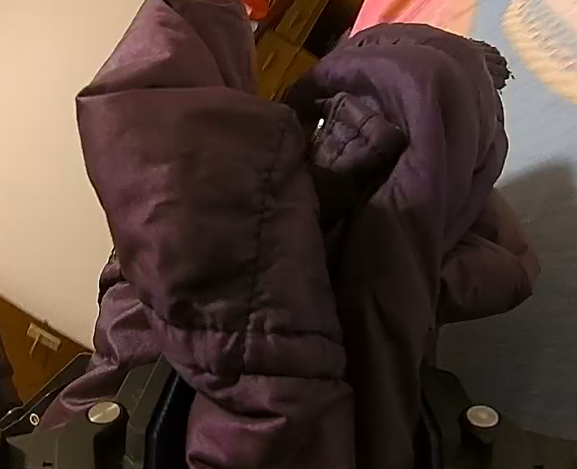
Work out how far the spot at (x=402, y=292) is from the camera's viewpoint. [m] A rough figure will do. Tell me briefly.
Close to 0.08 m.
depth of the spot at (x=11, y=201) relative to the spot at (x=370, y=61), how much more
[m] A rough figure will do. Tell me briefly.
1.43 m more distance.
How far off is the spot at (x=323, y=118) from whoever took this picture, in m? A rough figure will do. Tell me briefly.
Somewhere near 0.09 m.
distance from camera to the spot at (x=410, y=355), in m? A rough figure will do. Answer in a sentence.
That's 0.08 m.
Depth to the spot at (x=409, y=67), please. [m] A rough figure will do. Tell me briefly.
0.08 m from the camera.
How far does the spot at (x=444, y=43) lie from the point of view of this shot, in m? A rough figure will do. Tell me briefly.
About 0.10 m.
